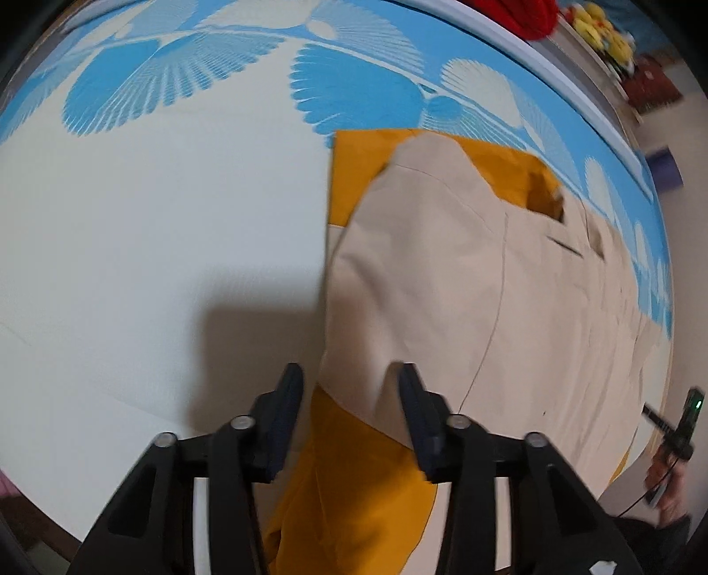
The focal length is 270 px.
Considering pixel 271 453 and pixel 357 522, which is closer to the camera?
pixel 271 453

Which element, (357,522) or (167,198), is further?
(167,198)

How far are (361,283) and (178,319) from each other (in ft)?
0.36

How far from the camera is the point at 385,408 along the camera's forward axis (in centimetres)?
11.0

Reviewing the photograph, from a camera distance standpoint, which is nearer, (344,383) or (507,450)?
(507,450)

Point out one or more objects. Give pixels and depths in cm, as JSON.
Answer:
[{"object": "coat", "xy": [433, 283], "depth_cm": 13.3}, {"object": "bed", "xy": [132, 230], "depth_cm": 13.1}]

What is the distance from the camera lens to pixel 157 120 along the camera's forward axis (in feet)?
0.45

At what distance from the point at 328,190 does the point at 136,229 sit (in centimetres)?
13.3

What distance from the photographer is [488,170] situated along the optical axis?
189 millimetres

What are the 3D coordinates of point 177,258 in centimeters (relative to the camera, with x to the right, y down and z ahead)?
(-10.6, -2.6, 14.0)

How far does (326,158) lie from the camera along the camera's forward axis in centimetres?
17.0

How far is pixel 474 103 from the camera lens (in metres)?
0.22

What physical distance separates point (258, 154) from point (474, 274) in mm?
159

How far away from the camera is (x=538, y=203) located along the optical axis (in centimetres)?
20.7

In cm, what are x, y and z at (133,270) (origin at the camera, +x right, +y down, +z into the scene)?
(-13.8, -1.9, 13.1)

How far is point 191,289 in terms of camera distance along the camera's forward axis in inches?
5.58

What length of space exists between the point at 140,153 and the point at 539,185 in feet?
1.13

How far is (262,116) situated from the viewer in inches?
6.33
